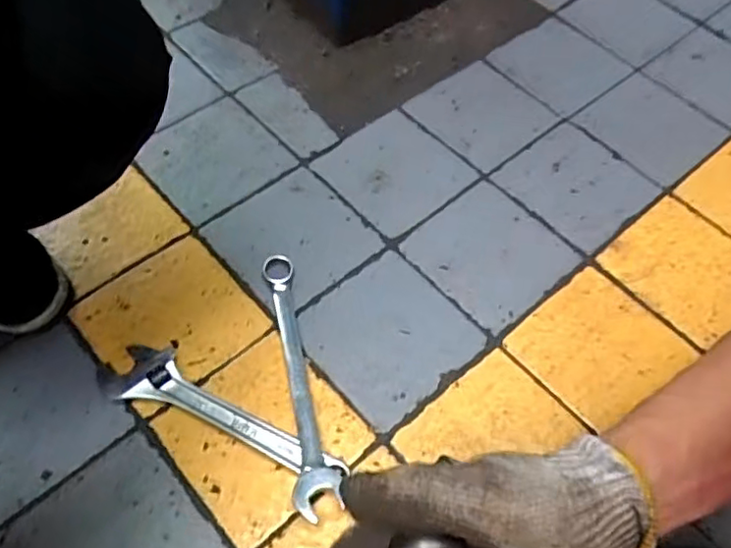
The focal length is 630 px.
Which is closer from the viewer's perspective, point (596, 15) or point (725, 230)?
point (725, 230)

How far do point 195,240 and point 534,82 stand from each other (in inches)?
18.88

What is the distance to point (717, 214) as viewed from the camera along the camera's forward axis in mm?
724

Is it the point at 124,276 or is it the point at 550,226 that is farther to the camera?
the point at 550,226

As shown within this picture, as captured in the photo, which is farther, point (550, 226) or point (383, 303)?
point (550, 226)

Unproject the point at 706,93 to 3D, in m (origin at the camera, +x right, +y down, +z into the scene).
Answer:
(0.455, -0.240, 0.840)

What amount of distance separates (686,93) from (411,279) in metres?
0.486

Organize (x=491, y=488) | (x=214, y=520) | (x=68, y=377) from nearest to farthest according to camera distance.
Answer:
(x=491, y=488), (x=214, y=520), (x=68, y=377)

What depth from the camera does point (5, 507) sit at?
20.56 inches

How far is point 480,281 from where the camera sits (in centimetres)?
66.5

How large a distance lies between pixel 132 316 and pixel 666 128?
68.2cm

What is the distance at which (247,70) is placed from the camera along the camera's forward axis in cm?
81.1

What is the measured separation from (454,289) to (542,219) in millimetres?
143

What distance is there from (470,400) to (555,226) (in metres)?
0.235

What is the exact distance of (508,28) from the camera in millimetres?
882

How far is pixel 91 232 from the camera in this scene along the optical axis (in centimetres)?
67.2

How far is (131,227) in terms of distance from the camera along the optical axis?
676mm

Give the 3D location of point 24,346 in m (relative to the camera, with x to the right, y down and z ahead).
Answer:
(-0.322, 0.068, 0.595)

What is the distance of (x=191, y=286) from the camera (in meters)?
0.644

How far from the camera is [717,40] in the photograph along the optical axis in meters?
0.879

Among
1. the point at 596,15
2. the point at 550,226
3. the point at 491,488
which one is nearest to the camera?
the point at 491,488

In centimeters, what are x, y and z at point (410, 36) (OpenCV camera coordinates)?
(6.1, -32.5, 86.4)

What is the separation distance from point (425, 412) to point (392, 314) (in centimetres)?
10.6
